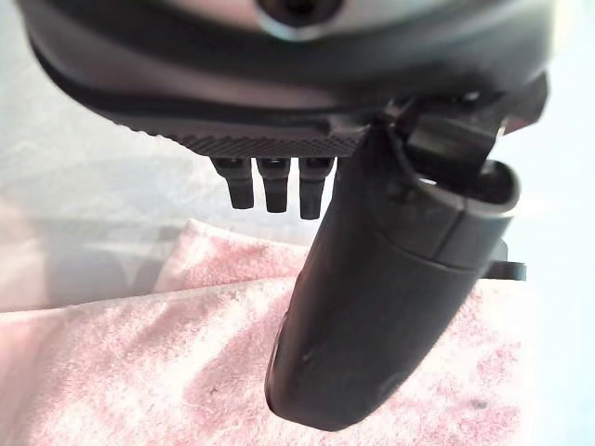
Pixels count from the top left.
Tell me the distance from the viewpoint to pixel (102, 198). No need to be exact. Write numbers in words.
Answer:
nine inches
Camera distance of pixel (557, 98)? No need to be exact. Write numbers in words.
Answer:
eleven inches
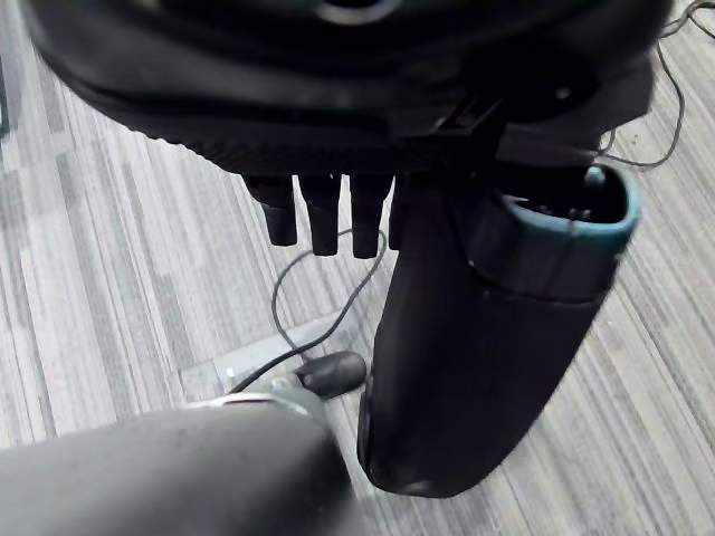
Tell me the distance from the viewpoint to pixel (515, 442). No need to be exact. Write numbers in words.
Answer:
three inches
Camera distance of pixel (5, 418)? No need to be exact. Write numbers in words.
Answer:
twenty-four inches
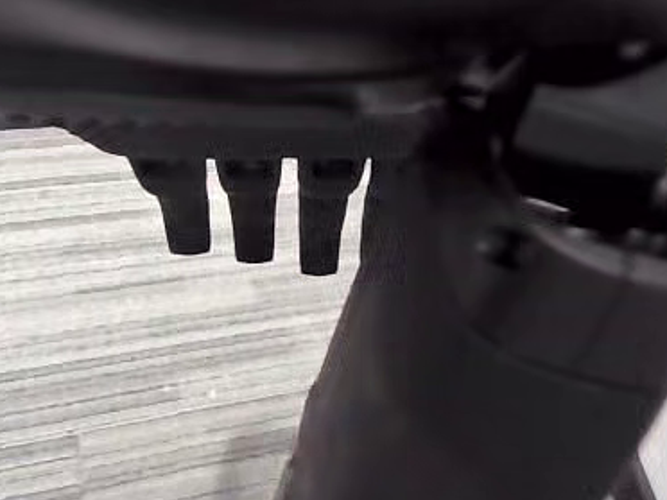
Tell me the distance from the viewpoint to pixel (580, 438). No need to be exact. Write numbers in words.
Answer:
two inches
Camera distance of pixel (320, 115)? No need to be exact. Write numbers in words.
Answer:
two inches
